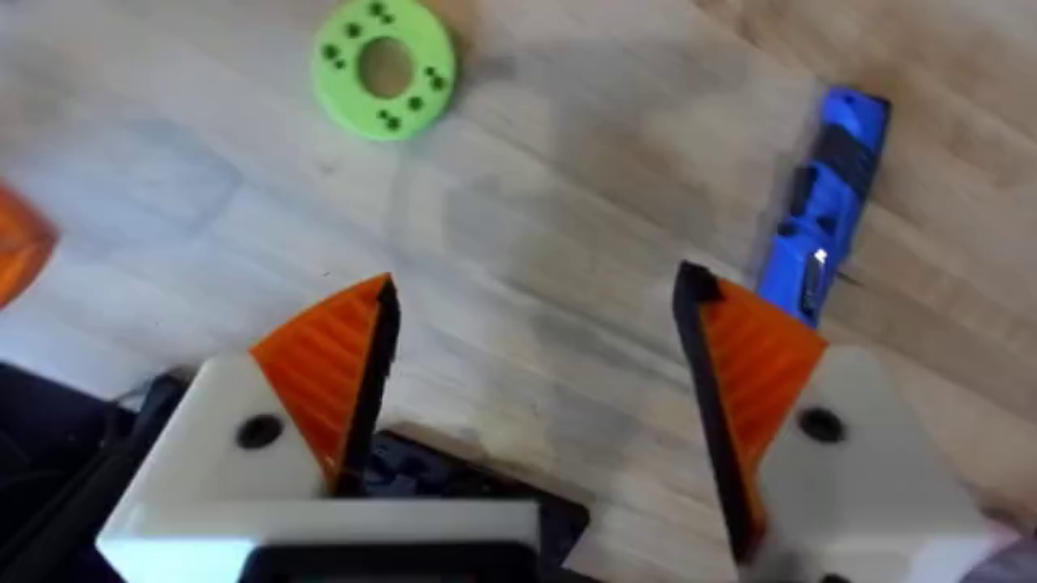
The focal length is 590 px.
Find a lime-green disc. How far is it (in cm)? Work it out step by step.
Position in the image: (384, 67)
Edge pixels: (313, 70), (454, 70)
Size in pixels = 454 - 313 = 141 px
Real size ≈ 9.0 cm
Distance from the camera = focal length × real size / size in pixels = 590 × 9.0 / 141 = 37.7 cm
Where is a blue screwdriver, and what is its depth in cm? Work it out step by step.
Position in the image: (822, 201)
Edge pixels: (793, 192), (858, 216)
Size in pixels = √((858 - 793)² + (216 - 192)²) = 69 px
Real size ≈ 4.8 cm
Distance from the camera = focal length × real size / size in pixels = 590 × 4.8 / 69 = 41.0 cm
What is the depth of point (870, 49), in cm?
42.4
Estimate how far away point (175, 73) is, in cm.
39.4
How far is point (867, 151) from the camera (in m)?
0.409
